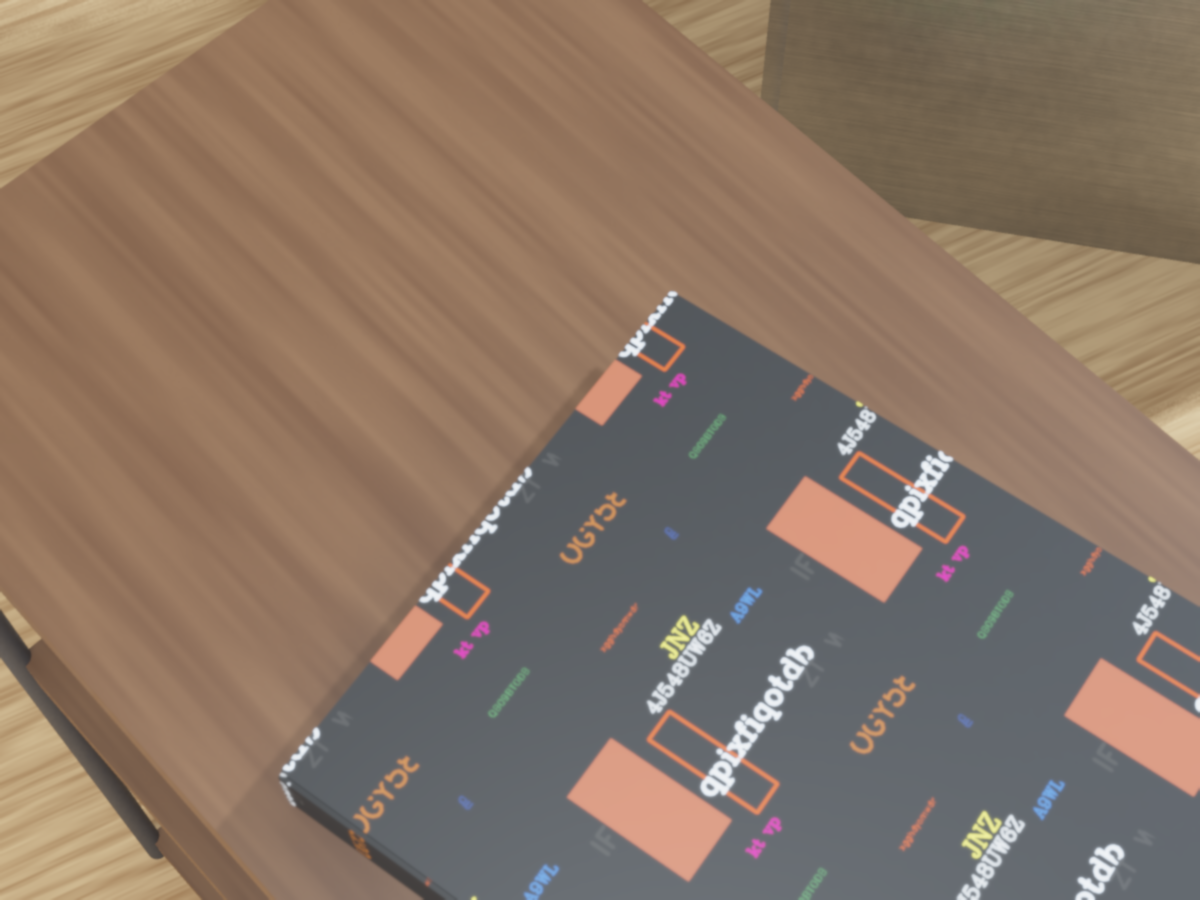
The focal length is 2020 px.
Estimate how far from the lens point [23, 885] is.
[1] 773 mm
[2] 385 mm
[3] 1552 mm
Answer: 1
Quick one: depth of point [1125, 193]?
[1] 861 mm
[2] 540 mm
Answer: 1
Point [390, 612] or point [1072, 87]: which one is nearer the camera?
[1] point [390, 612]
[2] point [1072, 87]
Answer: 1
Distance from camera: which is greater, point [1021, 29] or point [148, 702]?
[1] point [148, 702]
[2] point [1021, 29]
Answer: 2
